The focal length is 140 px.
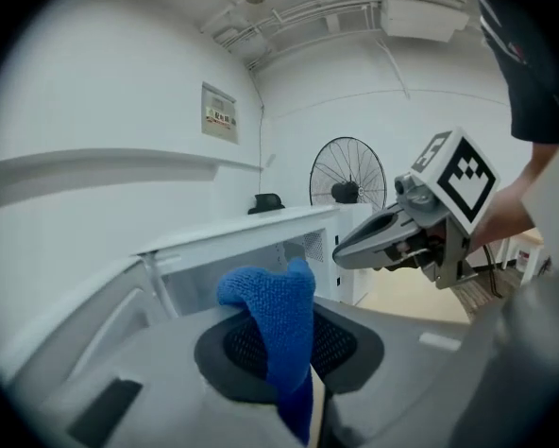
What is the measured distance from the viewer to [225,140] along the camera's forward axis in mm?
1187

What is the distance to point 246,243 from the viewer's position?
197mm

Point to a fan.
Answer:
[348,178]

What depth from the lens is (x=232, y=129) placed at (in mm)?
1281

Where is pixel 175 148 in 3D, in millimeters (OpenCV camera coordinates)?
(-707, -507, 786)

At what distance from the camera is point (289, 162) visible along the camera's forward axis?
1612mm

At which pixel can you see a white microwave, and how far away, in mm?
[269,236], 214 mm

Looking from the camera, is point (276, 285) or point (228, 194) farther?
point (228, 194)

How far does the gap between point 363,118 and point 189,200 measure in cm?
183.8

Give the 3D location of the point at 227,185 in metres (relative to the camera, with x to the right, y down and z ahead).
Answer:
(-0.502, -0.366, 1.307)

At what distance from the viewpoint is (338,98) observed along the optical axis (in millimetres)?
1213

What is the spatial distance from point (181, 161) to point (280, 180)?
3.545ft

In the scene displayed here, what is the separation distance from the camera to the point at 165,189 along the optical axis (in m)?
0.86

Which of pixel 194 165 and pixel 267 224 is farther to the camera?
pixel 194 165

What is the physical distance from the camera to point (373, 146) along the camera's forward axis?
1.19m

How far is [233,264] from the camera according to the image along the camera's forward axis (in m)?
0.45

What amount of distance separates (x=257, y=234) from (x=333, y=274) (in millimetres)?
200

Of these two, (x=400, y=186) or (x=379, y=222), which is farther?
(x=379, y=222)

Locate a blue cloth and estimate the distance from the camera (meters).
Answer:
(269, 291), 0.058 meters

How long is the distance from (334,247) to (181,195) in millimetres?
1135
